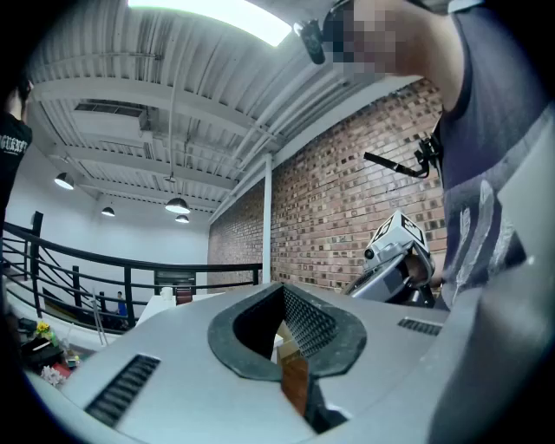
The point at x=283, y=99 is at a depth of 108 cm.
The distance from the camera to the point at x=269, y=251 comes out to 150 cm.
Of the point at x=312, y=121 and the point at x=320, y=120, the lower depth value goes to the point at x=320, y=120.
